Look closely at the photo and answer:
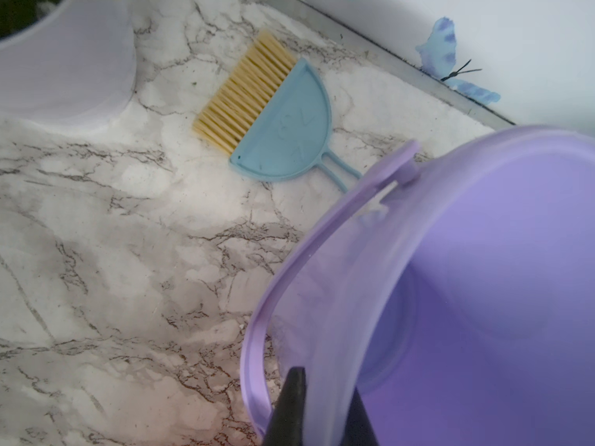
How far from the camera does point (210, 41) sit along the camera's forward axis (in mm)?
240

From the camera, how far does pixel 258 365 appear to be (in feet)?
0.43

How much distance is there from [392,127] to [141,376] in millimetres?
318

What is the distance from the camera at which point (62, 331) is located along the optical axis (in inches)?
8.08

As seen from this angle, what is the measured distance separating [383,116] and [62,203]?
11.53 inches

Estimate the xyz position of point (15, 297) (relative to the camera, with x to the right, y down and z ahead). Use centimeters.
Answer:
(-20.1, 5.0, 20.0)

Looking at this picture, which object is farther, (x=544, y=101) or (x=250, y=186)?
(x=544, y=101)

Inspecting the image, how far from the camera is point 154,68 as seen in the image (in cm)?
22.8

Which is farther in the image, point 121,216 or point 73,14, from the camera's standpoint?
point 121,216

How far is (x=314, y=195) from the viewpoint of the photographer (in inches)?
10.08

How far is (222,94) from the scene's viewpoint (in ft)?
0.77

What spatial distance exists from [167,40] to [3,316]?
9.07 inches

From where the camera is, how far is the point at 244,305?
0.24 m

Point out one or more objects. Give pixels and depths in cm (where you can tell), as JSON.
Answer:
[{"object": "blue hand brush", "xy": [279, 127], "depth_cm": 24.6}, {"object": "white plant pot", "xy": [35, 62], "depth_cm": 12.0}, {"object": "bucket", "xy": [523, 295]}]

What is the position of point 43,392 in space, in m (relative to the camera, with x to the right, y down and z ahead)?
(-0.184, 0.115, 0.201)

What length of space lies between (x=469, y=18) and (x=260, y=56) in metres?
0.19

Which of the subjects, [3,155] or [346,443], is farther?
[3,155]

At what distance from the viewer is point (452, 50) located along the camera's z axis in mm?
269
